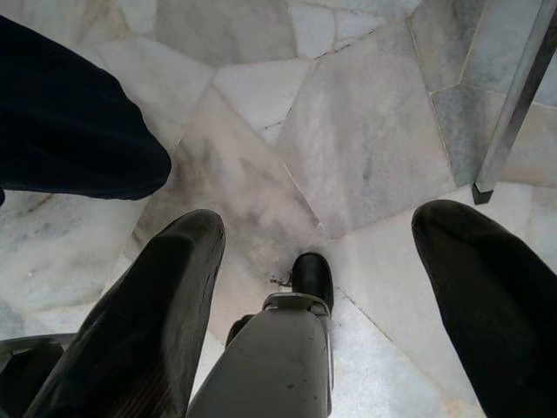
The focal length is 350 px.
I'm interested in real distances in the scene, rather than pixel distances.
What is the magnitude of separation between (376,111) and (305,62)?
0.514 feet

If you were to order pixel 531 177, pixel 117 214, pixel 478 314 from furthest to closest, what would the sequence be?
pixel 117 214, pixel 531 177, pixel 478 314

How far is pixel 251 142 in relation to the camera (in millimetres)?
645

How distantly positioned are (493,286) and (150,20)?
78.7cm

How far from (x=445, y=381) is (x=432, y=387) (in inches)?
0.85

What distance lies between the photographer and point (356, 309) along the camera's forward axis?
24.00 inches

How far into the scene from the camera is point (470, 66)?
0.60 meters

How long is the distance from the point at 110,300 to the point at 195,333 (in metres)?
0.02

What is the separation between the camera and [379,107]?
619mm

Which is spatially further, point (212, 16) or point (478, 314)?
point (212, 16)

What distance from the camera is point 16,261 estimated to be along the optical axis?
0.70 m

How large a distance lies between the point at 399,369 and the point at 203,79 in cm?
62.3

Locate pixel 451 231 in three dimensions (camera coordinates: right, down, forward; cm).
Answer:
(3.9, 0.6, 8.2)

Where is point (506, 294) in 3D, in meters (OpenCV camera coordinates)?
(0.040, 0.016, 0.064)

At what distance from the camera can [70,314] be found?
0.68 m

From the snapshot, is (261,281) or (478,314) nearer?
(478,314)

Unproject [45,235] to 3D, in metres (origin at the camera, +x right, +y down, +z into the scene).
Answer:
(-0.475, 0.061, 0.696)

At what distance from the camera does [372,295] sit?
0.61 m

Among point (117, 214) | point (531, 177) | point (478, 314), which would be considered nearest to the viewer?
point (478, 314)

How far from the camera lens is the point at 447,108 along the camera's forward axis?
60.5 centimetres

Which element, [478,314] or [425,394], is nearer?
[478,314]

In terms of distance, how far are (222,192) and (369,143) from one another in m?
0.28

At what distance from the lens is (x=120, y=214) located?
2.214 feet
